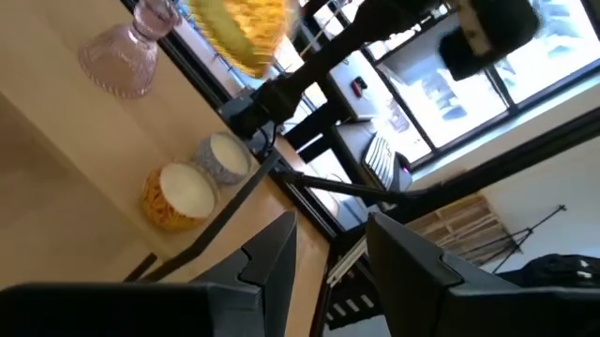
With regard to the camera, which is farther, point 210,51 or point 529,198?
point 529,198

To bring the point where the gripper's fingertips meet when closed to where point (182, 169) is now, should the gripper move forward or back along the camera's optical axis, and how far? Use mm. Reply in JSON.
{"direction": "forward", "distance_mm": 161}

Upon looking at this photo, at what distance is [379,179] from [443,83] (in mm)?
2665

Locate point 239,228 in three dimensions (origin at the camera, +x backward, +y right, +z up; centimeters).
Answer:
(-53.9, -11.2, -10.2)

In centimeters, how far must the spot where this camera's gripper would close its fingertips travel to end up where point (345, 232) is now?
65.6

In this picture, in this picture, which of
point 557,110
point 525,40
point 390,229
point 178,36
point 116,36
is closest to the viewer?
point 390,229

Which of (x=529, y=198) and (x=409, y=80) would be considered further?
(x=529, y=198)

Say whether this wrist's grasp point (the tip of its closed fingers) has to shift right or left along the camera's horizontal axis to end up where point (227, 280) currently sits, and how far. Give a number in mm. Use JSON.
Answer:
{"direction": "left", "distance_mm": 25}

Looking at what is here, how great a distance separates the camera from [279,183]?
2.300 feet

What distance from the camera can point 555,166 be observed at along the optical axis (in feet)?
9.401

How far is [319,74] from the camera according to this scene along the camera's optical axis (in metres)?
0.566

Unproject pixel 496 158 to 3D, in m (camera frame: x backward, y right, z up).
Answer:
(-0.566, 0.364, 0.024)

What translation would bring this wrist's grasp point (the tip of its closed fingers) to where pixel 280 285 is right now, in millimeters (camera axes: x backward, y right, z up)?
(36, -15, -8)

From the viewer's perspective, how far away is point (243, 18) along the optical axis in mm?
143

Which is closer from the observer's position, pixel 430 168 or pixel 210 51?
pixel 210 51

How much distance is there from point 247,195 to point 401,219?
452mm

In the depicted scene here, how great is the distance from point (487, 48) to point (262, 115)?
1.611ft

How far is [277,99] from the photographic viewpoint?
0.612 meters

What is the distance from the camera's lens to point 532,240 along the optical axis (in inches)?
126.43

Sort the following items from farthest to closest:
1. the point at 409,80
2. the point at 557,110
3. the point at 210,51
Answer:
1. the point at 557,110
2. the point at 409,80
3. the point at 210,51

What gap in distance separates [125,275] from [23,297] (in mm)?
384

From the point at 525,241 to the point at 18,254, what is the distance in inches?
158.36

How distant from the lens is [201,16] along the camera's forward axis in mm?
142

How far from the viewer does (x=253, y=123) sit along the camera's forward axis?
643mm

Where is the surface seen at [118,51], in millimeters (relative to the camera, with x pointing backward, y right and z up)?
(-282, -173, 112)

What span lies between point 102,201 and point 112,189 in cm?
1.2

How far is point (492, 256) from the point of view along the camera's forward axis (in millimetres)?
3446
